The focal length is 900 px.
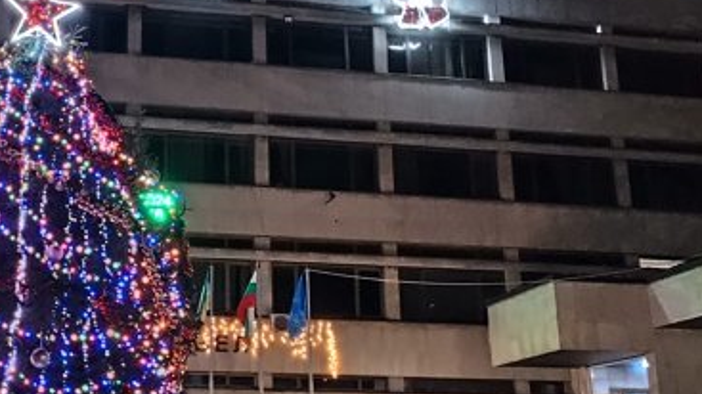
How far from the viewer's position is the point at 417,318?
31.7m

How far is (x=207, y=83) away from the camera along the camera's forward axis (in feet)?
103

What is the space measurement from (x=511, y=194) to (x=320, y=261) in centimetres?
773

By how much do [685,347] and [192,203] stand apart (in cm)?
1518

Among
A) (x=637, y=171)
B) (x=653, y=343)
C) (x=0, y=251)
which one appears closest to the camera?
(x=0, y=251)

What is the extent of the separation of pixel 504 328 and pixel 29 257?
57.3 feet

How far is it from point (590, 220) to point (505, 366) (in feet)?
27.0

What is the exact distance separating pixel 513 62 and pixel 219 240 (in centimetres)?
1408

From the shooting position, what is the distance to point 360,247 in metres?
31.8

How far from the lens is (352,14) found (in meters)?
34.6

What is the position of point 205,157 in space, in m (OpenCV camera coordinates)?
(-5.05, -1.38, 30.90)

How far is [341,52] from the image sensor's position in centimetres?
3459

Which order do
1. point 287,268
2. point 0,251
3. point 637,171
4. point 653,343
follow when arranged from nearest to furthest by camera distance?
1. point 0,251
2. point 653,343
3. point 287,268
4. point 637,171

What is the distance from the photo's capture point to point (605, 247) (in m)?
34.3

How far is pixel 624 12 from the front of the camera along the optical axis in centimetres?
3838

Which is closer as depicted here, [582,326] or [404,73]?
[582,326]

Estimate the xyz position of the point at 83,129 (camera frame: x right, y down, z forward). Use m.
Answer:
(-3.53, -0.92, 11.52)

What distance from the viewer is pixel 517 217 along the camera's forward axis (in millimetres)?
33618

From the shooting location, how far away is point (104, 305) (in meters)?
10.9

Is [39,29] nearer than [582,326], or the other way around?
[39,29]

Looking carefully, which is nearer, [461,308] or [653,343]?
[653,343]

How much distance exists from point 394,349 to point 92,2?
52.5ft

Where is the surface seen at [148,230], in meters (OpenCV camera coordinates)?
(-2.86, 0.46, 12.44)
